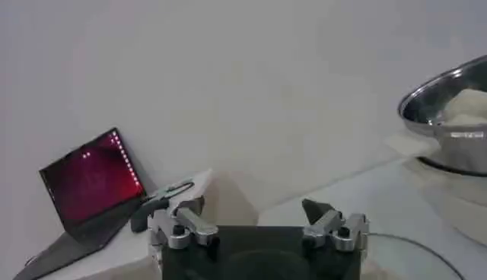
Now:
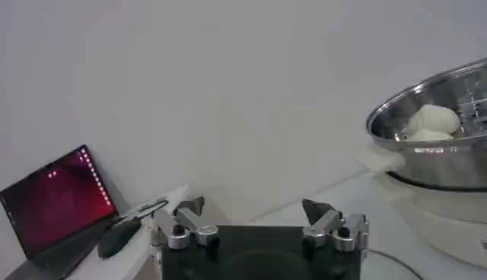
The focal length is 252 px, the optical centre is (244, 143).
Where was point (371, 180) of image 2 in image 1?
[401, 167]
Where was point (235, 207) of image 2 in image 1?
[258, 191]
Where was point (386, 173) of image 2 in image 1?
[418, 158]
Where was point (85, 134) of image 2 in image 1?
[116, 117]
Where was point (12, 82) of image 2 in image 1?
[51, 67]
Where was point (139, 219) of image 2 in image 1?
[167, 199]
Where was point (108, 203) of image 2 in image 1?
[137, 183]
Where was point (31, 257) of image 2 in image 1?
[69, 230]
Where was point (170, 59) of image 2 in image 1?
[197, 44]
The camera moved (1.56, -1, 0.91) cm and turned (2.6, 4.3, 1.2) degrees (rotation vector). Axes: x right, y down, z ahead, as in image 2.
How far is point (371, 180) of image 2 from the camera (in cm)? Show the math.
In image 1: (401, 167)
Lens distortion: small
With the camera's turn undone = (401, 167) rotated by (-2.6, -4.3, -1.2) degrees = (377, 174)
Parallax in x = 377 - 371 = 6 px, too small to triangulate
Depth ~ 66.6 cm
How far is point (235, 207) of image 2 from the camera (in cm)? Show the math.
In image 1: (258, 191)
Lens distortion: small
With the camera's turn undone = (258, 191) rotated by (-2.6, -4.3, -1.2) degrees = (240, 203)
Parallax in x = 240 - 235 = 5 px, too small to triangulate
Depth ~ 77.8 cm
